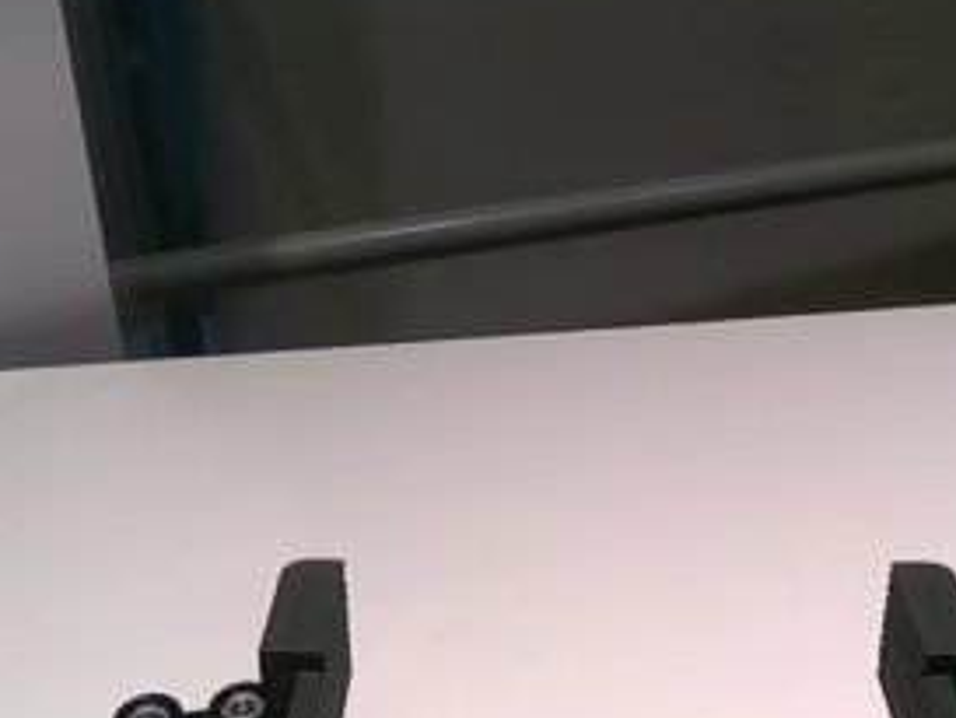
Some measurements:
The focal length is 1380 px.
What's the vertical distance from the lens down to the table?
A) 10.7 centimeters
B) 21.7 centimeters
B)
